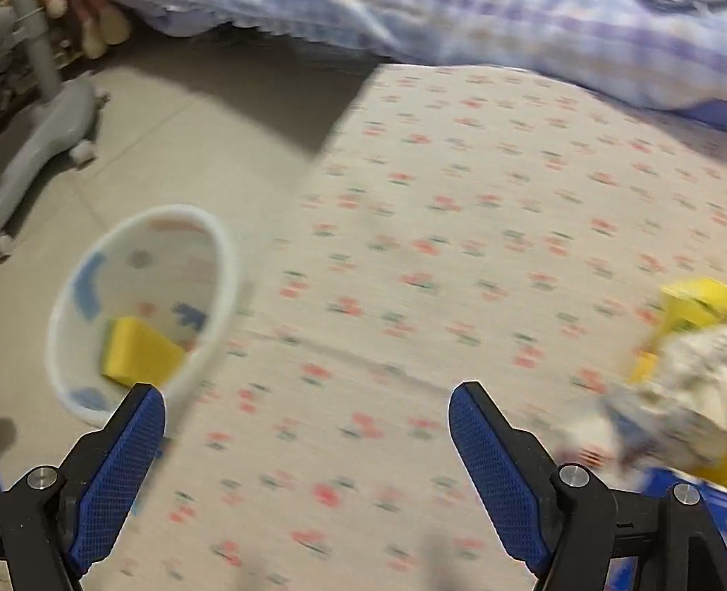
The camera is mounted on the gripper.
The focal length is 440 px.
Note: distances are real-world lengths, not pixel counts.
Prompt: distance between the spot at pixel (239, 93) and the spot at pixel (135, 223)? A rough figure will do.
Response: 76 cm.

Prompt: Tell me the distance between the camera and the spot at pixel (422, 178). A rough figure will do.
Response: 31 cm.

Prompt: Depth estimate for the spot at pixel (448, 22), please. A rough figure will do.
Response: 42 cm.

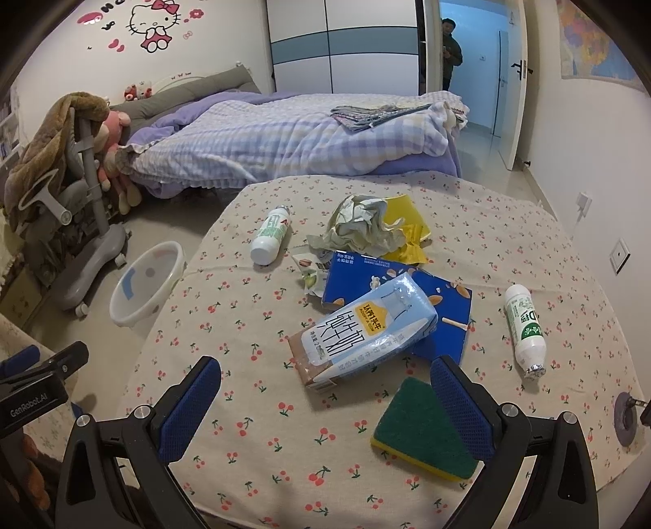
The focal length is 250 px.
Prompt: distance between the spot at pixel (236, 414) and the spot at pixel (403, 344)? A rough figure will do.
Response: 16 cm.

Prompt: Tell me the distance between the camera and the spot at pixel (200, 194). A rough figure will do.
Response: 124 cm.

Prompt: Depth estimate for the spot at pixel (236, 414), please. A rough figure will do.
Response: 20 cm.

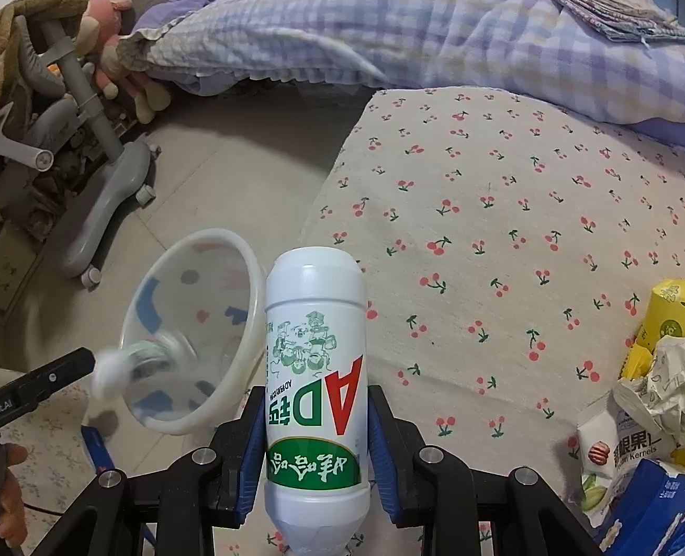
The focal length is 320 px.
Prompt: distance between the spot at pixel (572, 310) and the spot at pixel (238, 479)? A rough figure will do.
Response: 20 cm.

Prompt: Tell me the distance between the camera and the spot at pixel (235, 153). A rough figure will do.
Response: 89 cm.

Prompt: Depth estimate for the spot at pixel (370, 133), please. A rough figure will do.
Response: 30 cm.

